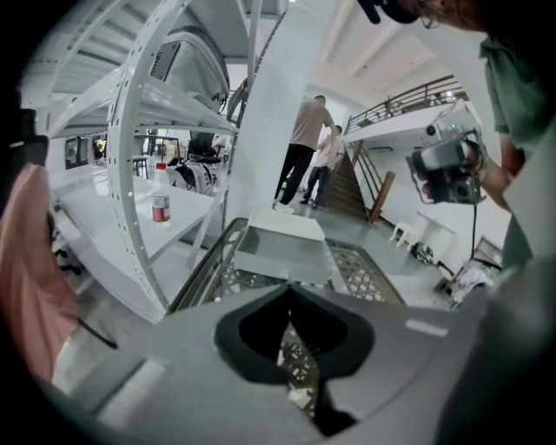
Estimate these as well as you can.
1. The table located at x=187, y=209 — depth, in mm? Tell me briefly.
The depth of the table located at x=187, y=209 is 519 millimetres.
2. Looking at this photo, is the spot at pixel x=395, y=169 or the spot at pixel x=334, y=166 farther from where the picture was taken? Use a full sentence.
Of the spot at pixel x=395, y=169 and the spot at pixel x=334, y=166, the one farther from the camera is the spot at pixel x=395, y=169.
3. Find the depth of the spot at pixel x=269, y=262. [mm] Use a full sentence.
From the viewpoint of this photo, the spot at pixel x=269, y=262 is 283 millimetres away.
